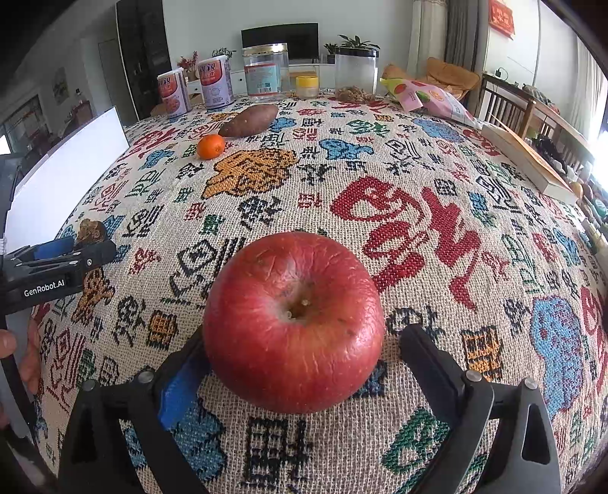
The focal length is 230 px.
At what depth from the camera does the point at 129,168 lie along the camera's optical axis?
10.24 inches

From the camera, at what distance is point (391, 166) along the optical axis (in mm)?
205

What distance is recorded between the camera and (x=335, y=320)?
7.2 cm

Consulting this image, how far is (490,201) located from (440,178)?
2.48 inches

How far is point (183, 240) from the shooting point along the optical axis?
158mm

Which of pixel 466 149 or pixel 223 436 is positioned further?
pixel 466 149

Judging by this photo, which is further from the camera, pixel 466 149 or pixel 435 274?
pixel 466 149

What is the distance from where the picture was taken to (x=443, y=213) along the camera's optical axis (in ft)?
0.558

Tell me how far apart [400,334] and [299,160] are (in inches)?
7.21

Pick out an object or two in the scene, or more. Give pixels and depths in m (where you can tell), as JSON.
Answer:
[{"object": "patterned tablecloth", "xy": [418, 160], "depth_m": 0.226}, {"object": "book", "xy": [528, 160]}, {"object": "snack bag", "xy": [429, 97], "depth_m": 0.311}, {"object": "red apple", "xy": [294, 323], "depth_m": 0.072}]

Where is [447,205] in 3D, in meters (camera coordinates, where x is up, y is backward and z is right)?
(0.050, -0.178, 0.125)

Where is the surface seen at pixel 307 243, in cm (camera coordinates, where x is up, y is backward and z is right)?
(0.7, -8.7, 0.0)

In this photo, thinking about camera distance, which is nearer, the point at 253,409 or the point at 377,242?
the point at 253,409

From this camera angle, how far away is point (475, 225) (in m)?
0.159

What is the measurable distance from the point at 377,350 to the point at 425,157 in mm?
246

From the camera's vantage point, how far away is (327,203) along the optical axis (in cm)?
17.8

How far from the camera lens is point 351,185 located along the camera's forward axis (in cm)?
19.1

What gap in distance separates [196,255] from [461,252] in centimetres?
18.9
